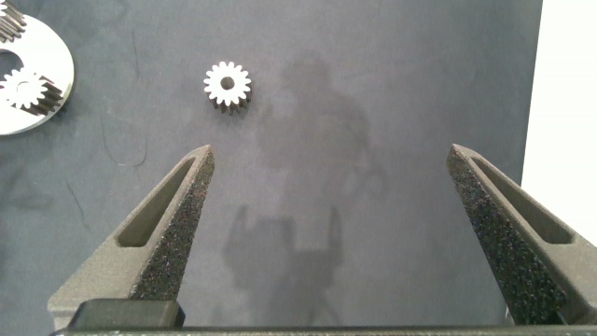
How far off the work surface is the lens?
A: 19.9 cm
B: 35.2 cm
B
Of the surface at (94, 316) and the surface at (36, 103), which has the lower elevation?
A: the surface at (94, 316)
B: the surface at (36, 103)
B
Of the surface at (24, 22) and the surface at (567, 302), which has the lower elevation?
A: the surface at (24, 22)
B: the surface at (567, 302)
A
